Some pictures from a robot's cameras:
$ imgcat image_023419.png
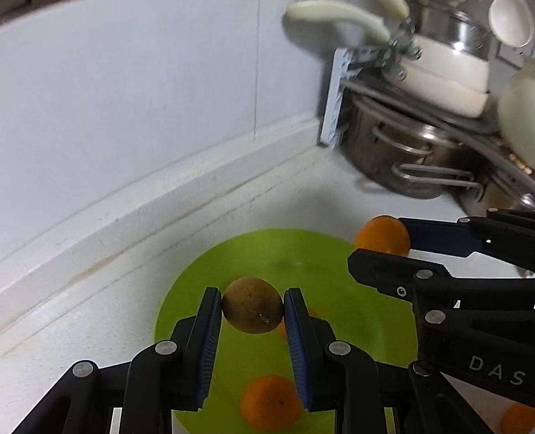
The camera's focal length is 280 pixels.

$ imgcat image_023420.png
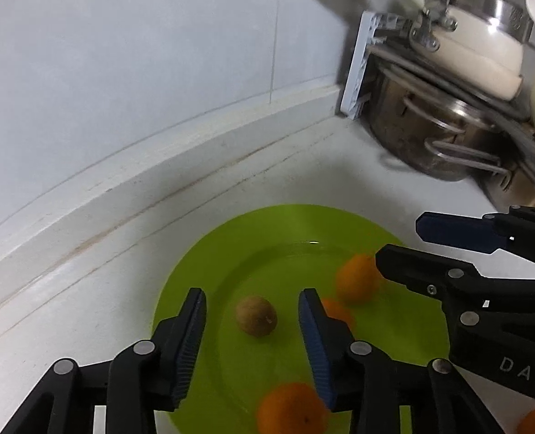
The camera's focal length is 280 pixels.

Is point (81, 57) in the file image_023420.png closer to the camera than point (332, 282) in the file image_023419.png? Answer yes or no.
yes
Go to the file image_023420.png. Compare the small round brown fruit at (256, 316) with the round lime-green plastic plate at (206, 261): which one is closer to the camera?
the small round brown fruit
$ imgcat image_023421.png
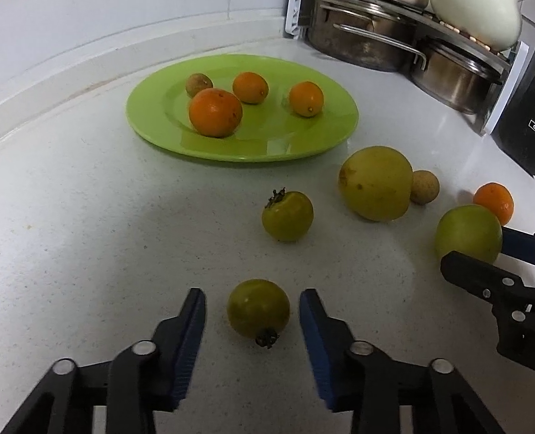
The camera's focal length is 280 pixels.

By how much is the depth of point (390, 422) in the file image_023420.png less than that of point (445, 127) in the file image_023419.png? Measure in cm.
23.1 centimetres
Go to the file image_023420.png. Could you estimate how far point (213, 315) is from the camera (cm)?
18.5 centimetres
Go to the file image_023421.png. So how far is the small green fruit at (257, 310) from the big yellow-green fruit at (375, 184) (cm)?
10.0 centimetres
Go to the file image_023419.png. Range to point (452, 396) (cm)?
5.0 centimetres
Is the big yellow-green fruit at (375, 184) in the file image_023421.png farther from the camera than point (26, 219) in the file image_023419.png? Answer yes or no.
no
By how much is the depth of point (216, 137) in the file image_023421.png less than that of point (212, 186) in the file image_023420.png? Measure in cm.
6.8 centimetres
